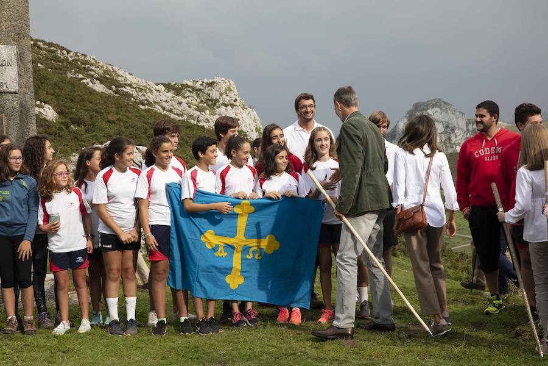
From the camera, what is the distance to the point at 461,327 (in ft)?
23.5

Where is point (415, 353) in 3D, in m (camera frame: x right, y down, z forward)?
(1.54, 1.86, 5.89)

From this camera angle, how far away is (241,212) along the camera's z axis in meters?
7.35

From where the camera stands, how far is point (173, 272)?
720 cm

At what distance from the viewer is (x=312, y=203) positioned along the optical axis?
24.6ft

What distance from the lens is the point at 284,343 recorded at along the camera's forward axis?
6.36 m

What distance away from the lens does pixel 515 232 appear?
274 inches

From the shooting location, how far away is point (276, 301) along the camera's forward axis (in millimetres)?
7387

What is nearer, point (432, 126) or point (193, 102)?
point (432, 126)

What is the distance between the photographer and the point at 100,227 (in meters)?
7.08

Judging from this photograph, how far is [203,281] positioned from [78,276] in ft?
5.53

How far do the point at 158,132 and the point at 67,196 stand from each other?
1575 millimetres

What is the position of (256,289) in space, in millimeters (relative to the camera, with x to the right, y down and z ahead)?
(-245, 1448, 7359)

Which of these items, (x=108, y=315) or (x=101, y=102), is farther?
(x=101, y=102)

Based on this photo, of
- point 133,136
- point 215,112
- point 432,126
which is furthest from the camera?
point 215,112

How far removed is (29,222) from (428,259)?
522 centimetres

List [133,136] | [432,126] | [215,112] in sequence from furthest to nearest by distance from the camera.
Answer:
[215,112] > [133,136] > [432,126]

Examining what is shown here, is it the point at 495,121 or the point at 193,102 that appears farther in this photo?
the point at 193,102

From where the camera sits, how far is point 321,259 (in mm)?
7641

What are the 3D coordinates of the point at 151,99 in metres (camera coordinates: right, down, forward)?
(-11.65, -7.99, 51.50)

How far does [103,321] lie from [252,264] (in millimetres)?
2430

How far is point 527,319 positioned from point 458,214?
30.9m

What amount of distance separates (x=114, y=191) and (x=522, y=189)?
16.1 feet
